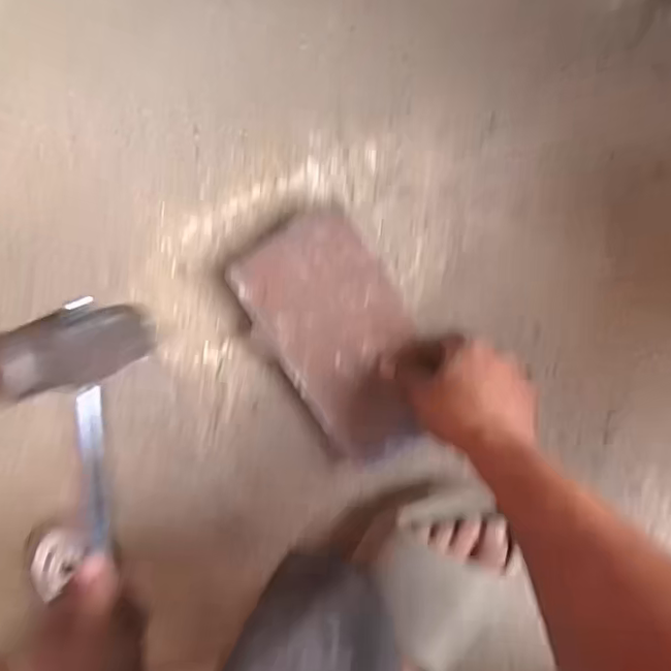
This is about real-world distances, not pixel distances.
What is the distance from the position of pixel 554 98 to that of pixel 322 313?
26.5 cm

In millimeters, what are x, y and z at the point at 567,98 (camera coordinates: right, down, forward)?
(194, -198, 501)

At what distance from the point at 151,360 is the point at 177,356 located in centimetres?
2.6

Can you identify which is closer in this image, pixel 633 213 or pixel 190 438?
pixel 633 213

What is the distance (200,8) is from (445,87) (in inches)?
9.26

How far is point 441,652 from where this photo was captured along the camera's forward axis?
0.455 meters

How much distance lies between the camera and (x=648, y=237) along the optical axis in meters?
0.500

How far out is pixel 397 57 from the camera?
1.714 ft

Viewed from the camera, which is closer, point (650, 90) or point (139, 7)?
point (650, 90)

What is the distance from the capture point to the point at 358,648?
0.365 m

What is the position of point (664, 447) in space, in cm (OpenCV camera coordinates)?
(27.4, 9.3, 49.8)

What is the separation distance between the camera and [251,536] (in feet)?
1.768

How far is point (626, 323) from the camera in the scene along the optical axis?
1.653 feet

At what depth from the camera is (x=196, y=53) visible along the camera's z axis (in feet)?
1.799

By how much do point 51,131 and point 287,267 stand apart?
0.893 feet

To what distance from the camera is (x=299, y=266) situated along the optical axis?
0.509 meters

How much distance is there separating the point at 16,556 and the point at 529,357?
20.34 inches

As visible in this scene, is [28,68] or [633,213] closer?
[633,213]

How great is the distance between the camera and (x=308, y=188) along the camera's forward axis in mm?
543

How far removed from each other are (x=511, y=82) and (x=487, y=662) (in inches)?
19.42

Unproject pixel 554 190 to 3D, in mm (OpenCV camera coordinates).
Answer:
(187, -123, 509)
